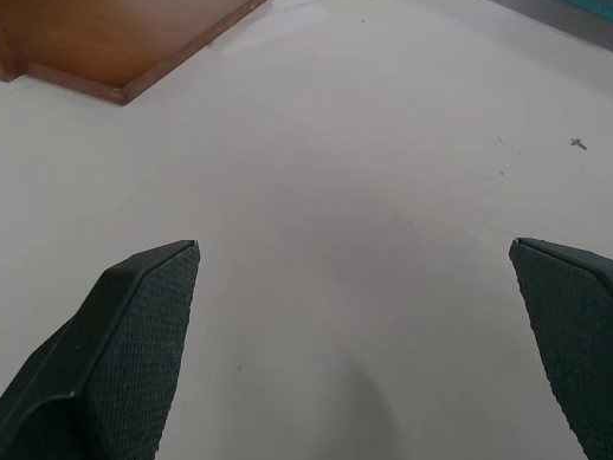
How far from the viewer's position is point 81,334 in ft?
0.21

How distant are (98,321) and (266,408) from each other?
0.07m

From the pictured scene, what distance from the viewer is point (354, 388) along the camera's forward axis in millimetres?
133

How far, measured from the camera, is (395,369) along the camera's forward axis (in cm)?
13.6

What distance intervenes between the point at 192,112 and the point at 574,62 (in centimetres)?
22.8

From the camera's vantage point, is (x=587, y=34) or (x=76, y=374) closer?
(x=76, y=374)

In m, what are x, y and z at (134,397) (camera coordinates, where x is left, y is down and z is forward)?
(0.025, 0.025, 0.069)

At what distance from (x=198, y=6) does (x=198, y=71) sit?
0.228ft

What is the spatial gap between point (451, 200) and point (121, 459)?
0.499 feet

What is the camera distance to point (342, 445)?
123 millimetres

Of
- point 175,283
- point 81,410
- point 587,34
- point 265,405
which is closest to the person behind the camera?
point 81,410

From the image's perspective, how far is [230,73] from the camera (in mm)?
244

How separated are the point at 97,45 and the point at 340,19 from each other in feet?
0.48

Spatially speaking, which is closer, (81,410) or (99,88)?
(81,410)

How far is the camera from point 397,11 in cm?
31.0

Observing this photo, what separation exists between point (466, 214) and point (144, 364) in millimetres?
140

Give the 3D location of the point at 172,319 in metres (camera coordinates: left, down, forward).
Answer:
(0.025, 0.016, 0.086)

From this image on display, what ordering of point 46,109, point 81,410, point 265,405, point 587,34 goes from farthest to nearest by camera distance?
point 587,34
point 46,109
point 265,405
point 81,410

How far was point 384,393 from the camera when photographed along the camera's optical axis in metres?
0.13

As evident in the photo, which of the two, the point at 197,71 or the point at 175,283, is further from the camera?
the point at 197,71

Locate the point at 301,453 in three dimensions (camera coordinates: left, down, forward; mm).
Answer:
(1, 58, 120)

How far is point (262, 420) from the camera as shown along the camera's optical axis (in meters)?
0.12

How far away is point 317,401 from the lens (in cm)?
13.0
